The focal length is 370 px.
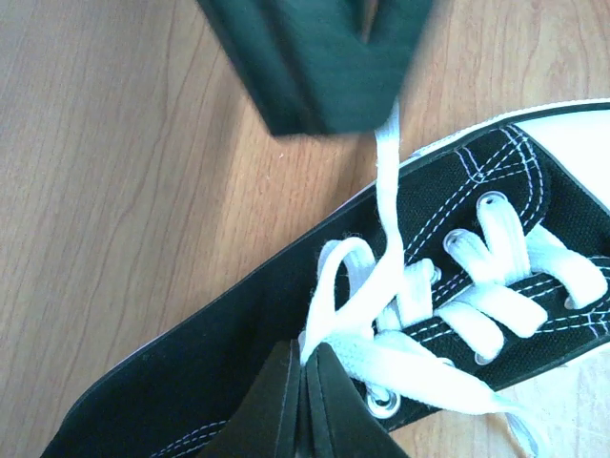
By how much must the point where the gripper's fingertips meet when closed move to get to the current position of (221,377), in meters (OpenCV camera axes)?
(-0.028, 0.015, 0.030)

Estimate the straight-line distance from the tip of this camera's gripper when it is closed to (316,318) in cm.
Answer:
1.2

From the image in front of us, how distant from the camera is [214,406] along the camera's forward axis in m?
0.122

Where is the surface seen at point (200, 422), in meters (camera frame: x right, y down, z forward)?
(-0.033, 0.062, 0.120)

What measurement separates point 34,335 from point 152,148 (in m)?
0.103

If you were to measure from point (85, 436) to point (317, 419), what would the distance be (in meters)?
0.101

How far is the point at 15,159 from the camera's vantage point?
19.3cm

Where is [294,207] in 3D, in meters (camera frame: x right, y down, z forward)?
(-0.003, -0.011, 0.170)

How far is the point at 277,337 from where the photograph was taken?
5.00 inches

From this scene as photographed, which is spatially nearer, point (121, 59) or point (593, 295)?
point (593, 295)

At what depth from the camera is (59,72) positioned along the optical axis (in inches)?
7.99

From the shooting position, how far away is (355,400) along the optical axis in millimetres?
64

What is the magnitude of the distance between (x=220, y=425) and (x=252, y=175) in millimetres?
106

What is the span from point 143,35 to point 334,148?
12.6cm

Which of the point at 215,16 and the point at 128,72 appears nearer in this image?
the point at 215,16

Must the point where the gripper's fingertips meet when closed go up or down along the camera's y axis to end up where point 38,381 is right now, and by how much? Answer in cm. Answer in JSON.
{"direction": "down", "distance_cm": 3.2}

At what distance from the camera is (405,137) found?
0.172 meters

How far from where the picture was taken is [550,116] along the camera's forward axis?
13.1 cm

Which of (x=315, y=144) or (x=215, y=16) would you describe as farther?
(x=315, y=144)

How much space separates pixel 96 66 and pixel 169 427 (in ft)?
0.614

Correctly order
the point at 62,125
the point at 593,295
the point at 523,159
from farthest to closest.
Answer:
the point at 62,125, the point at 523,159, the point at 593,295

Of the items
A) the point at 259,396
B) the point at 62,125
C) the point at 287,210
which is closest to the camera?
the point at 259,396

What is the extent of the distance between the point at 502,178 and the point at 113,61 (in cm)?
20.0

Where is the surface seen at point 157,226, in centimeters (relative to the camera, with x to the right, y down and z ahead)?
(-6.8, -0.2, 17.5)

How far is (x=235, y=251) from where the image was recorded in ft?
0.552

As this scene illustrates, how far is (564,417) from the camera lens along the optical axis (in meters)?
0.138

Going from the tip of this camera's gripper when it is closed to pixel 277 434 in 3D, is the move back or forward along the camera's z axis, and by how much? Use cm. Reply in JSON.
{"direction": "back", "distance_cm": 3.9}
